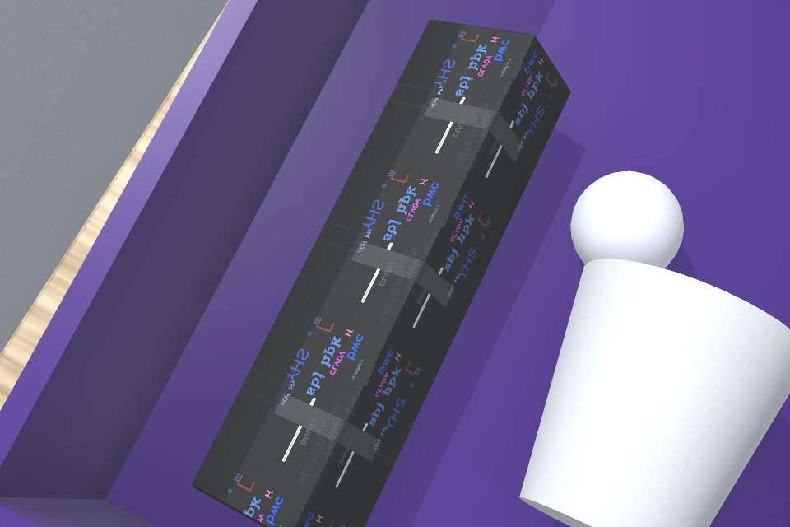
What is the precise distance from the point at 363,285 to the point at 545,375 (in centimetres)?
8.3

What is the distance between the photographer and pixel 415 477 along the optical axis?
1.282 feet

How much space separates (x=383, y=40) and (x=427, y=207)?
0.097m

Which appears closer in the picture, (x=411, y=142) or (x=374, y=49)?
(x=411, y=142)

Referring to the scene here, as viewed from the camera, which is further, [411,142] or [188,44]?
[188,44]

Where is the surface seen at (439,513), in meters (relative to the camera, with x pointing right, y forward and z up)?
(0.016, 0.388, -0.089)

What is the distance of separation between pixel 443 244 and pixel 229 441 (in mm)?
97

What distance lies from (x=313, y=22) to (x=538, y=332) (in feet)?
0.454

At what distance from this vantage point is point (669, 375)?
325mm

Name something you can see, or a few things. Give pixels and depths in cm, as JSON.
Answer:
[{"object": "ball", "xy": [627, 220], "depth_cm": 37.1}]

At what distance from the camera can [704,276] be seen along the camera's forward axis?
0.407 m

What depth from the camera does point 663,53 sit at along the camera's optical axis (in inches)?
16.78

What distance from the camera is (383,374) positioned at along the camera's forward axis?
351mm

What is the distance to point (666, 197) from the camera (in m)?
0.377

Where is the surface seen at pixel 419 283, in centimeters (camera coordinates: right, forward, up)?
(0.8, 35.3, -0.7)

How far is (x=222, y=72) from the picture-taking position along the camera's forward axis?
0.304m

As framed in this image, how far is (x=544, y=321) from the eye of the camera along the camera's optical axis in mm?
403

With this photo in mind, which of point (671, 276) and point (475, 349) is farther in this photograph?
point (475, 349)
